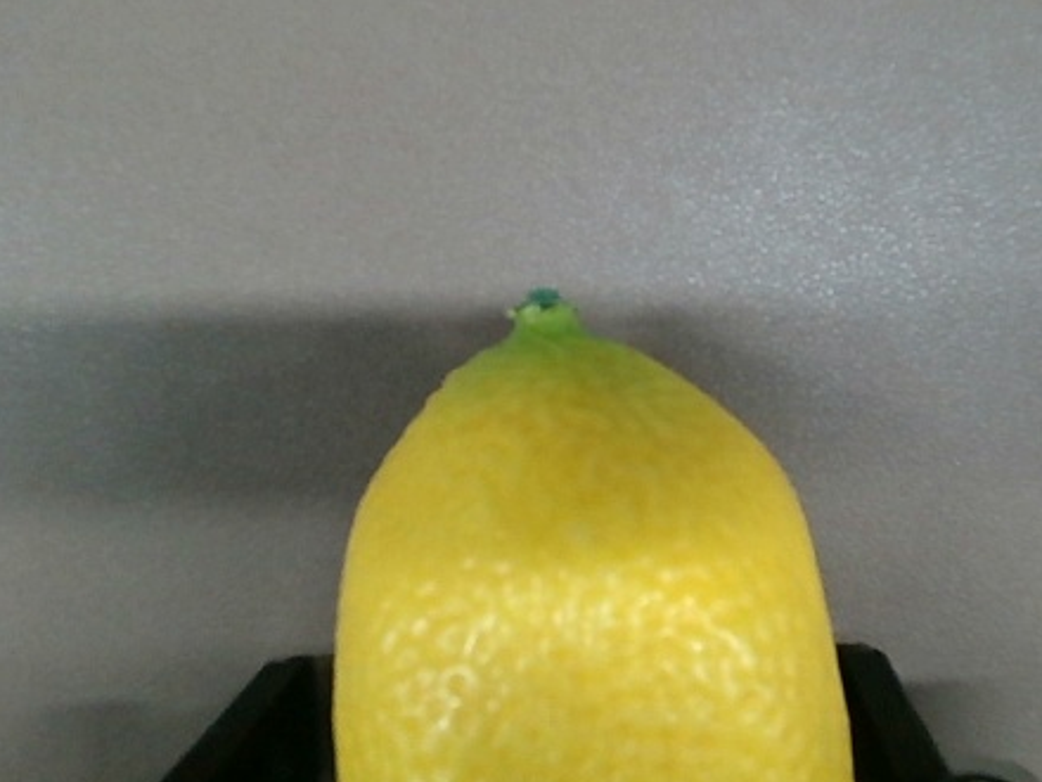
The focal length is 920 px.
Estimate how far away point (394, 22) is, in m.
0.14
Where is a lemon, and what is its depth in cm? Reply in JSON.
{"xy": [590, 704], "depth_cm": 8.7}
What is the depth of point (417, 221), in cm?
14.0
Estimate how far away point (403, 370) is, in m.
0.14
